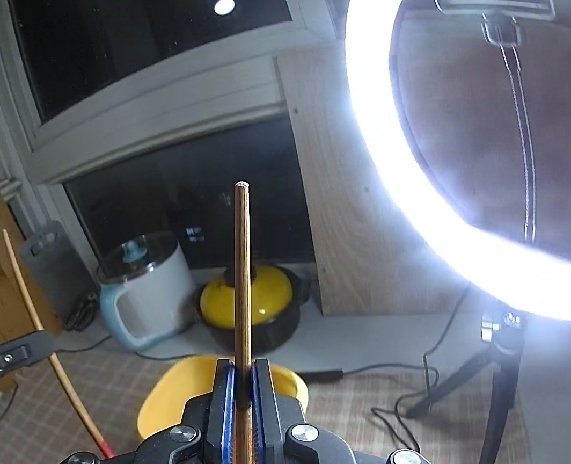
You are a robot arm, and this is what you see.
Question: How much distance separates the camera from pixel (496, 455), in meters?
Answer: Roughly 0.205m from the viewpoint.

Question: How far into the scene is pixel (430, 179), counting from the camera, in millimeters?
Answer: It's roughly 210mm from the lens.

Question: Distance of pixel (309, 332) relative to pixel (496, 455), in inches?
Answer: They're about 13.6in apart.

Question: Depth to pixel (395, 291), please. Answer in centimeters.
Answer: About 49.3cm.

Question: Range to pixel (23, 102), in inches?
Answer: 20.9in, roughly.

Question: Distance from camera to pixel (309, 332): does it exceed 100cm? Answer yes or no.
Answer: no

